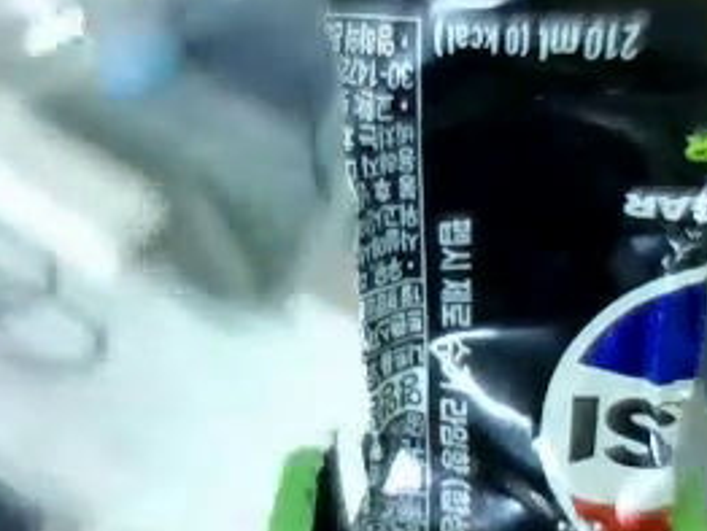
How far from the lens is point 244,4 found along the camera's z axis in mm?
365

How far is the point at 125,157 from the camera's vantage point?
0.385 metres

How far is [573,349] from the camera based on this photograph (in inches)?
4.30

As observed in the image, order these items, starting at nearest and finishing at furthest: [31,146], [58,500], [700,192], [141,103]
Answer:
1. [700,192]
2. [31,146]
3. [141,103]
4. [58,500]

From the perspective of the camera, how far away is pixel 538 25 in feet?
0.328

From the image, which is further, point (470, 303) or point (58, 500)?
point (58, 500)

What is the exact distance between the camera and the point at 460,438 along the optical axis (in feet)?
0.381

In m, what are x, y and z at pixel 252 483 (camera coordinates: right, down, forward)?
(-0.078, 0.165, 0.732)

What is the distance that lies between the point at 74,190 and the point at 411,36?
26.7 centimetres

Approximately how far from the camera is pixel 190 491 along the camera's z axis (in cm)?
76.7

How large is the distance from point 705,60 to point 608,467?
0.049m

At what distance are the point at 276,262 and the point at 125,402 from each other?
433 mm

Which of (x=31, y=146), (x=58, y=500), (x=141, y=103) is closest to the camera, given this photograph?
(x=31, y=146)

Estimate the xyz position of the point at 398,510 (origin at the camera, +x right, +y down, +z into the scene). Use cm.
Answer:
(0.5, 3.1, 12.3)

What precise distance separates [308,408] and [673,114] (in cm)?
58.3

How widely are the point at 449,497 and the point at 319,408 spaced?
0.548 m

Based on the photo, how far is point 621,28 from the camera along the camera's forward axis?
9.9cm

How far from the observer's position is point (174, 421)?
0.733m

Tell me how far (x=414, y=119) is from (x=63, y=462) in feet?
2.551

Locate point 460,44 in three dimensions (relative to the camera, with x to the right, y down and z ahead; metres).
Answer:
(0.011, -0.023, 0.102)

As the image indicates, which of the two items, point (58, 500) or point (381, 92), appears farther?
point (58, 500)

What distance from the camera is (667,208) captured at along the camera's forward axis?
0.337ft
